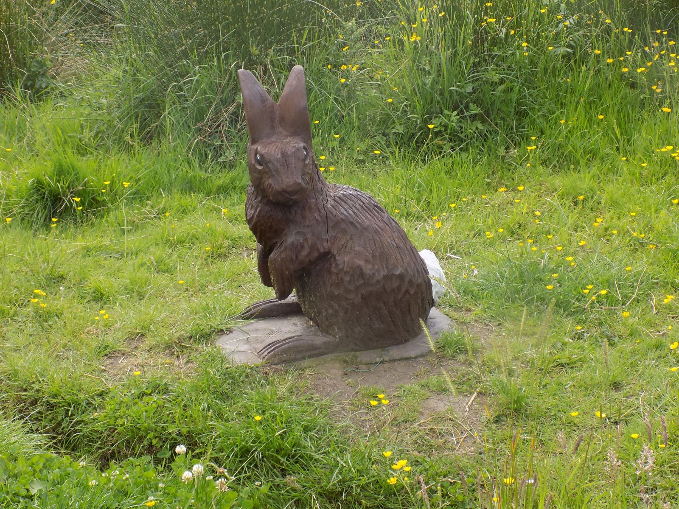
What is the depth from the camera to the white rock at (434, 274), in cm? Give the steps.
Edge pixels: (422, 249), (438, 302)
Actual size parallel to the image plane ≈ 30.7 cm
Size in the image = sqrt((438 - 422)^2 + (302 - 249)^2) = 55 px
Focal length ≈ 680 px
Depth = focal length * actual size / size in the image = 680 * 30.7 / 55 = 379.6 cm
